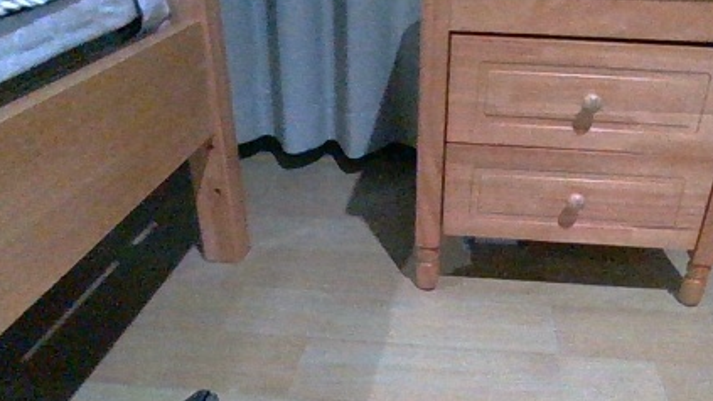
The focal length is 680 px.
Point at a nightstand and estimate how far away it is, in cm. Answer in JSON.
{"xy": [599, 66], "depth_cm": 86.1}
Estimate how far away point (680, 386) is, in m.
0.869
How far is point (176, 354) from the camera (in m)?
0.889
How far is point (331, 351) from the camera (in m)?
0.915
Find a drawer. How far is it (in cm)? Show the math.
Position in the image: (523, 91)
Endpoints: (593, 149), (599, 42)
Span in pixels = √((599 − 593)² + (149 − 42)²) = 107 px
Physical span ≈ 14.0 cm
Depth = focal length × physical span ÷ span in pixels = 680 × 14.0 ÷ 107 = 89.0 cm
